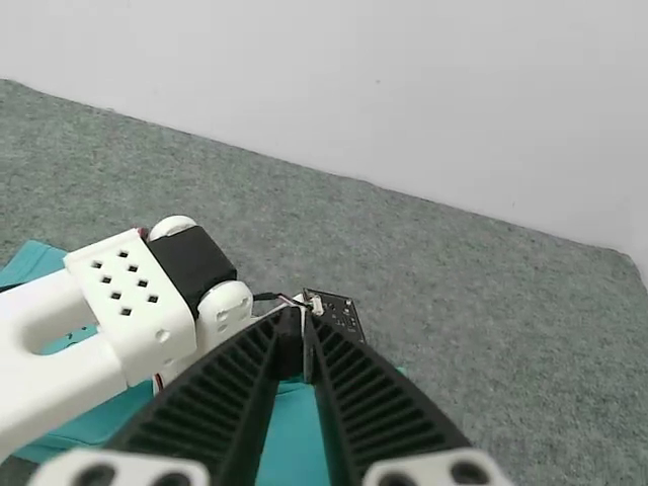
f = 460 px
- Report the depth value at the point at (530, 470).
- Approx. 376 millimeters
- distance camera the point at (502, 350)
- Approx. 457 millimeters
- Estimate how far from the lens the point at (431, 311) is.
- Approx. 467 millimeters
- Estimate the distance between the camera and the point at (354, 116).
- Approx. 529 millimeters
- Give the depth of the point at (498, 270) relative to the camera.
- Approx. 542 millimeters
